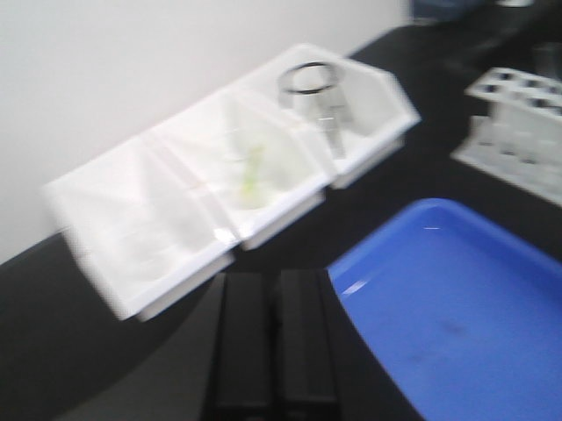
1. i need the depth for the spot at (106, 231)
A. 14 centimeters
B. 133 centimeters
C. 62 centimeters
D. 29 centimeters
C
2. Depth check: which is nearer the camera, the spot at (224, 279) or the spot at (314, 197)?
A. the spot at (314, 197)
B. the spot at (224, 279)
B
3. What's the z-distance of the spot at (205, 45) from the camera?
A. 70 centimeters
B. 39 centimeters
A
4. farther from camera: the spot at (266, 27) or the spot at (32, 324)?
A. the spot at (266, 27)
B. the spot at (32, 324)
A
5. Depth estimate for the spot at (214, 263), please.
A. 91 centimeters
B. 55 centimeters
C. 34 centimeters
B
